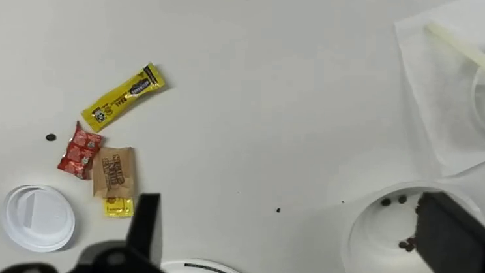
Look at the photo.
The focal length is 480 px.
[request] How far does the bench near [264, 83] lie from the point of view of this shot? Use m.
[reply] 0.525 m
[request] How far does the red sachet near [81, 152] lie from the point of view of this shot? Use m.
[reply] 0.564 m
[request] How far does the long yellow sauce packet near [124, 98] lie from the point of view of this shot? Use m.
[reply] 0.535 m
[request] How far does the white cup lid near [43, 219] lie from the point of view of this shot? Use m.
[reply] 0.606 m
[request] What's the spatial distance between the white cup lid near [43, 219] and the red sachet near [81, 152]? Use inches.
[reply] 4.4 in
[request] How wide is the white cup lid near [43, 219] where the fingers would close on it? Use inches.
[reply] 3.6 in
